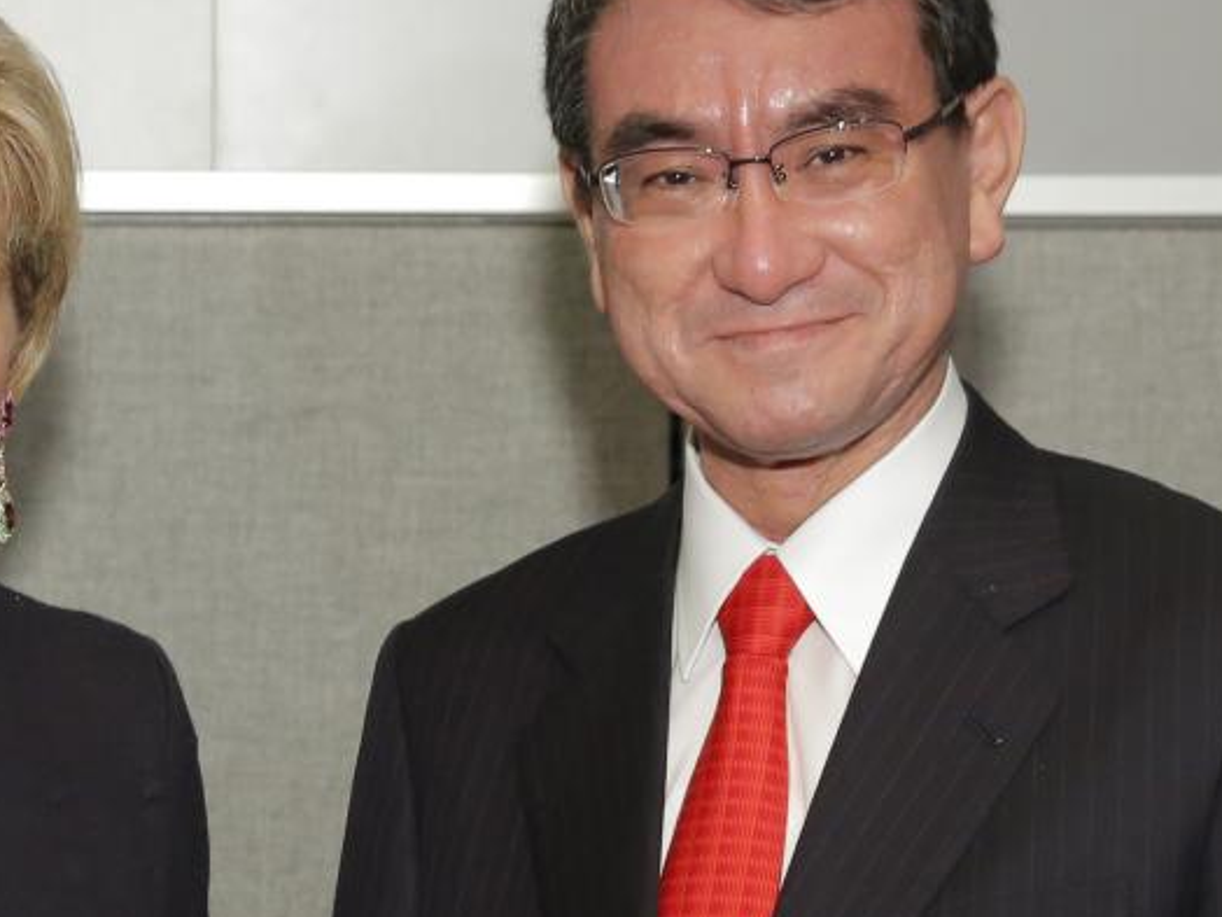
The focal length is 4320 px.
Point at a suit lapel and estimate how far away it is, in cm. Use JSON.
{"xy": [887, 806], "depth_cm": 155.3}
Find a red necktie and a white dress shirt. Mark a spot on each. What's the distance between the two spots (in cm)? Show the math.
Red necktie: pixel (724, 859), depth ≈ 159.8 cm
White dress shirt: pixel (829, 584), depth ≈ 161.8 cm
Offset in the image plane ≈ 11.1 cm
Depth offset = 161.8 - 159.8 = 2.0 cm
Distance = √(offset in the image plane² + depth offset²) = √(11.1² + 2.0²) = 11.3 cm
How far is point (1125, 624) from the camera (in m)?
1.555
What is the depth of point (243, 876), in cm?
226.5
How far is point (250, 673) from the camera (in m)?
2.260
